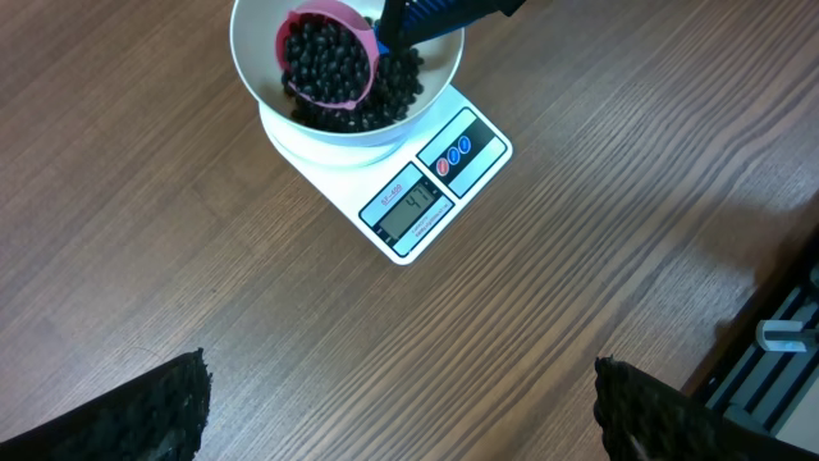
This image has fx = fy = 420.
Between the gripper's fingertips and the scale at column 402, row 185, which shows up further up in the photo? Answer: The scale at column 402, row 185 is further up in the photo.
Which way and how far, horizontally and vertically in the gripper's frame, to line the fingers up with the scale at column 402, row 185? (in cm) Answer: It's 0.7 cm to the left and 5.1 cm down in the gripper's frame.
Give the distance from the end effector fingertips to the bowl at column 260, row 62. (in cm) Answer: It's 30.7 cm.
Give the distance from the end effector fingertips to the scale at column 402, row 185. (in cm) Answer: It's 27.6 cm.
